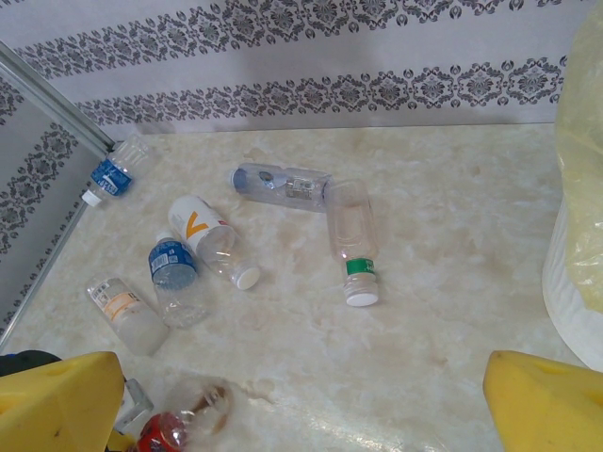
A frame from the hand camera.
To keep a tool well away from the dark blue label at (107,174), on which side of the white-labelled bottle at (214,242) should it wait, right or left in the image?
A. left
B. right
B
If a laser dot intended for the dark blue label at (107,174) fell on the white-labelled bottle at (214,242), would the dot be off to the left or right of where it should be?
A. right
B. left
A
